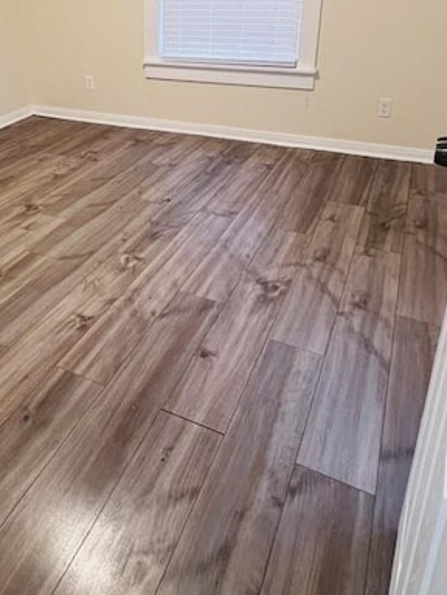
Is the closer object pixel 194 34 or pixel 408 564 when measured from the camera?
pixel 408 564

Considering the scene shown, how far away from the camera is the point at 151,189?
2905 millimetres

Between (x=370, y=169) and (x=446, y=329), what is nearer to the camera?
(x=446, y=329)

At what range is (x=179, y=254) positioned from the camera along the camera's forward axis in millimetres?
2348

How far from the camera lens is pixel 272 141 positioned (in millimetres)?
3632

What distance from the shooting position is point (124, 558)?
1286 mm

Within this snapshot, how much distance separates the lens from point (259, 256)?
7.84 ft

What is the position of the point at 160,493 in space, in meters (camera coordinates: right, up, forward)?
(-0.18, -0.46, 1.42)

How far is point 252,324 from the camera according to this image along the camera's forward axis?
1997 mm

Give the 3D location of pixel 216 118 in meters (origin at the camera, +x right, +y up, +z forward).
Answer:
(-0.05, 1.38, 3.66)

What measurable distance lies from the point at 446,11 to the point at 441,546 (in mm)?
3219

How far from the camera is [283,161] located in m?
3.36

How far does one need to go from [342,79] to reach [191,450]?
8.80 ft

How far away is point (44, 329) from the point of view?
185 centimetres

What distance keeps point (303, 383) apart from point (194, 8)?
276cm

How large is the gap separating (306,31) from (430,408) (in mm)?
2809

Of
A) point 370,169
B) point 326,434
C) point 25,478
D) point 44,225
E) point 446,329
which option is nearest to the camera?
point 446,329

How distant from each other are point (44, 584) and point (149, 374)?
0.65m

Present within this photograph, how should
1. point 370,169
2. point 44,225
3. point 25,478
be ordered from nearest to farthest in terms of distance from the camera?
point 25,478
point 44,225
point 370,169

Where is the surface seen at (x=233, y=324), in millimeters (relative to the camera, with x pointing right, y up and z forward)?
(17, -70, 1984)

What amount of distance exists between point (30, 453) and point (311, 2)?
302 cm

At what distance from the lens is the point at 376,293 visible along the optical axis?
2.23m

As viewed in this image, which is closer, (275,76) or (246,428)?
(246,428)
